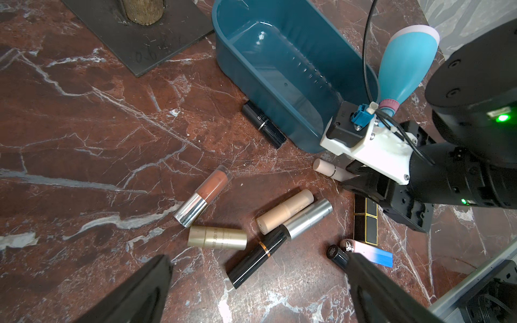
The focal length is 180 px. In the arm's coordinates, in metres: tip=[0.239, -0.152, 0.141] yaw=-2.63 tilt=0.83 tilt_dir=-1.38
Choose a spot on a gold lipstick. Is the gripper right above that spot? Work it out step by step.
Gold lipstick: at (217, 237)
Where the gripper would land: (223, 242)
Error right in the image: about -0.007 m
Error up in the image: about 0.005 m
Image right, in the arm's axes = (cos(yaw), sin(yaw)) = (cos(-2.63), sin(-2.63)) = (-0.872, -0.490)
Image up, in the arm's axes = (-sin(yaw), cos(yaw)) = (0.490, -0.872)
Move = error right * image right + error up * image up = -0.007 * (-0.872, -0.490) + 0.005 * (0.490, -0.872) = (0.009, -0.001) m
Goal = tip + move = (0.239, -0.152) + (0.009, -0.001) = (0.248, -0.153) m
Length of the move = sqrt(0.009^2 + (-0.001)^2) = 0.009 m
Lined up (within 0.02 m)? 0.009 < 0.02, so yes
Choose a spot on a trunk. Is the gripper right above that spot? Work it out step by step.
Trunk: at (143, 11)
Where the gripper would land: (223, 242)
Error right in the image: about -0.117 m
Error up in the image: about 0.259 m
Image right, in the arm's axes = (cos(yaw), sin(yaw)) = (cos(-2.63), sin(-2.63)) = (-0.872, -0.490)
Image up, in the arm's axes = (-sin(yaw), cos(yaw)) = (0.490, -0.872)
Move = error right * image right + error up * image up = -0.117 * (-0.872, -0.490) + 0.259 * (0.490, -0.872) = (0.229, -0.169) m
Goal = tip + move = (0.239, -0.152) + (0.229, -0.169) = (0.468, -0.321) m
Length of the move = sqrt(0.229^2 + (-0.169)^2) = 0.285 m
Lined up (within 0.02 m)? 0.285 >= 0.02, so no
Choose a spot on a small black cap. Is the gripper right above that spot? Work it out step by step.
Small black cap: at (334, 251)
Where the gripper would land: (223, 242)
Error right in the image: about 0.151 m
Error up in the image: about -0.016 m
Image right, in the arm's axes = (cos(yaw), sin(yaw)) = (cos(-2.63), sin(-2.63)) = (-0.872, -0.490)
Image up, in the arm's axes = (-sin(yaw), cos(yaw)) = (0.490, -0.872)
Move = error right * image right + error up * image up = 0.151 * (-0.872, -0.490) + (-0.016) * (0.490, -0.872) = (-0.140, -0.060) m
Goal = tip + move = (0.239, -0.152) + (-0.140, -0.060) = (0.099, -0.212) m
Length of the move = sqrt((-0.140)^2 + (-0.060)^2) = 0.152 m
Lined up (within 0.02 m)? 0.152 >= 0.02, so no
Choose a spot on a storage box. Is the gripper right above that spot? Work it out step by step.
Storage box: at (279, 70)
Where the gripper would land: (223, 242)
Error right in the image: about 0.082 m
Error up in the image: about 0.248 m
Image right, in the arm's axes = (cos(yaw), sin(yaw)) = (cos(-2.63), sin(-2.63)) = (-0.872, -0.490)
Image up, in the arm's axes = (-sin(yaw), cos(yaw)) = (0.490, -0.872)
Move = error right * image right + error up * image up = 0.082 * (-0.872, -0.490) + 0.248 * (0.490, -0.872) = (0.050, -0.256) m
Goal = tip + move = (0.239, -0.152) + (0.050, -0.256) = (0.289, -0.408) m
Length of the move = sqrt(0.050^2 + (-0.256)^2) = 0.261 m
Lined up (within 0.02 m)? 0.261 >= 0.02, so no
